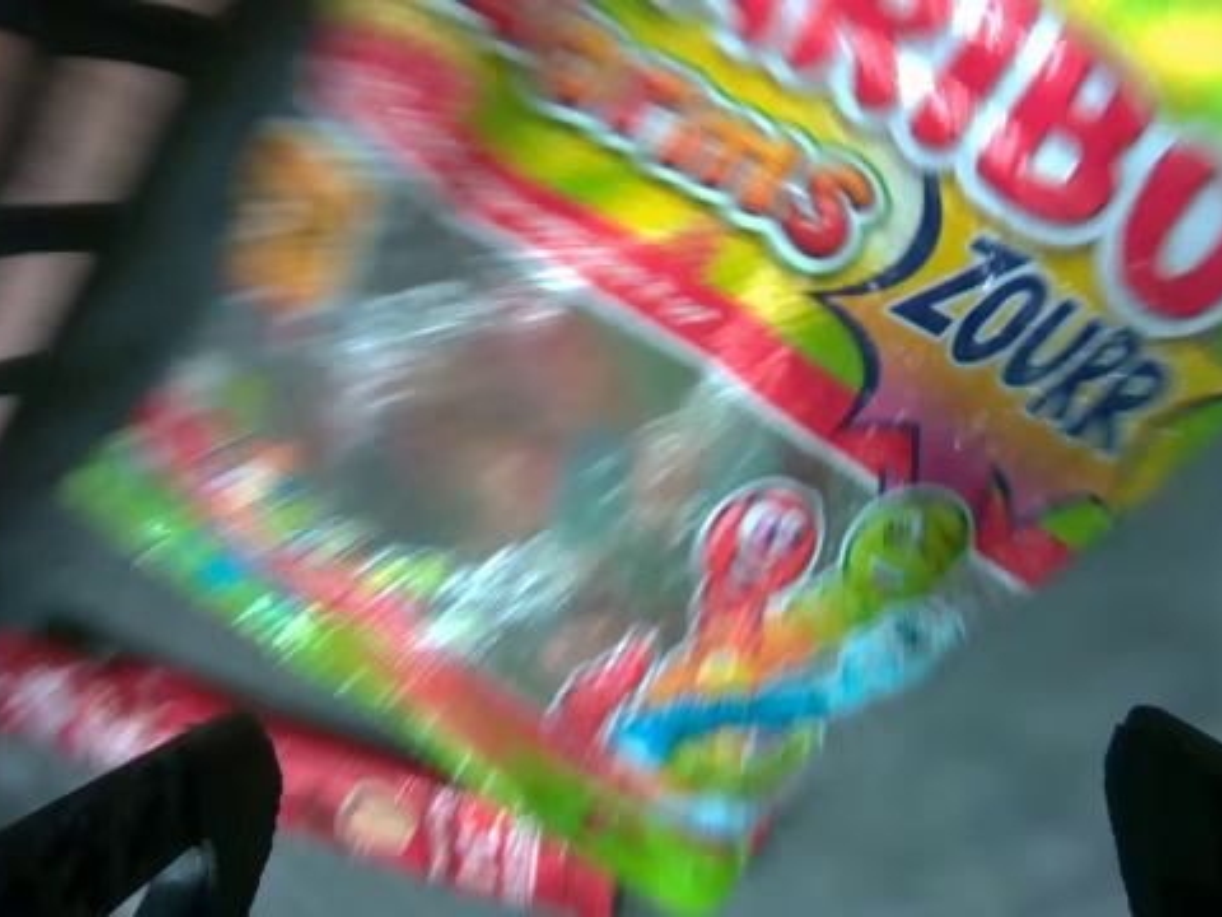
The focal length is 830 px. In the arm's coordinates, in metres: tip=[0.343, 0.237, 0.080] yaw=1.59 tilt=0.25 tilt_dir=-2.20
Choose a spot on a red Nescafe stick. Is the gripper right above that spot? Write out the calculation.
Red Nescafe stick: at (115, 704)
Where the gripper would land: (760, 559)
Error right in the picture ≈ -0.148 m
Error up in the picture ≈ -0.052 m
Picture right, in the arm's axes = (cos(yaw), sin(yaw)) = (cos(1.59), sin(1.59)) = (-0.019, 1.000)
Picture up, in the arm's axes = (-sin(yaw), cos(yaw)) = (-1.000, -0.019)
Move = error right × picture right + error up × picture up = -0.148 × (-0.019, 1.000) + (-0.052) × (-1.000, -0.019) = (0.055, -0.147) m
Target = tip + move = (0.343, 0.237) + (0.055, -0.147) = (0.398, 0.090) m
Length of the move = √(0.055² + (-0.147)²) = 0.157 m
Lined up (within 0.02 m)? 0.157 ≥ 0.02, so no
